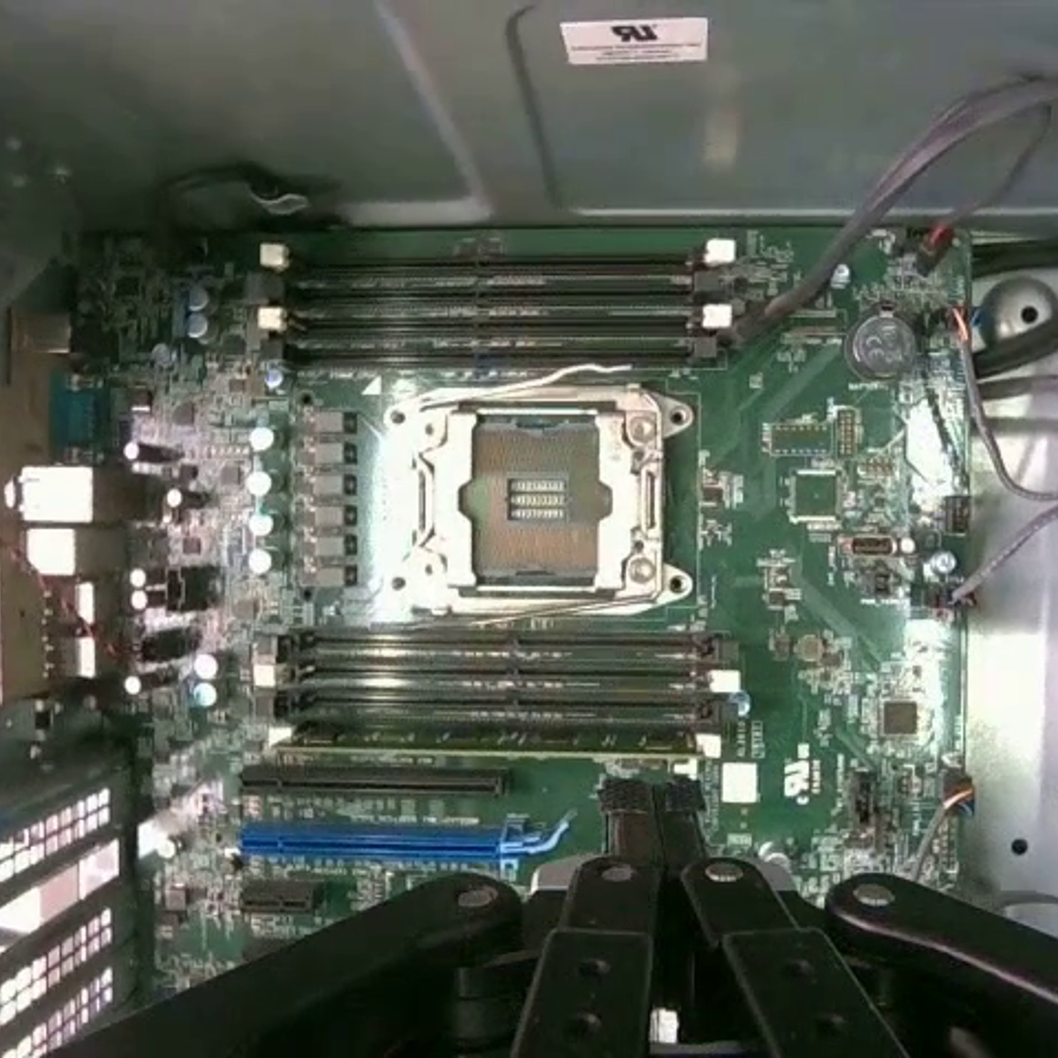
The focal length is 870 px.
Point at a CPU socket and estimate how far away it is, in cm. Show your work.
Position in the image: (527, 490)
Edges: (389, 501), (662, 501)
Apparent span = 662 - 389 = 273 px
Real span ≈ 9.3 cm
Depth = focal length × real span / apparent span = 870 × 9.3 / 273 = 29.6 cm
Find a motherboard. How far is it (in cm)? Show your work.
Position in the image: (512, 541)
Edges: (122, 614), (948, 594)
Apparent span = √((948 - 122)² + (614 - 594)²) = 826 px
Real span ≈ 28.1 cm
Depth = focal length × real span / apparent span = 870 × 28.1 / 826 = 29.6 cm
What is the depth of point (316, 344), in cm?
29.3
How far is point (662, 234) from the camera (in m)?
0.288
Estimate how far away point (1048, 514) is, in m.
0.264
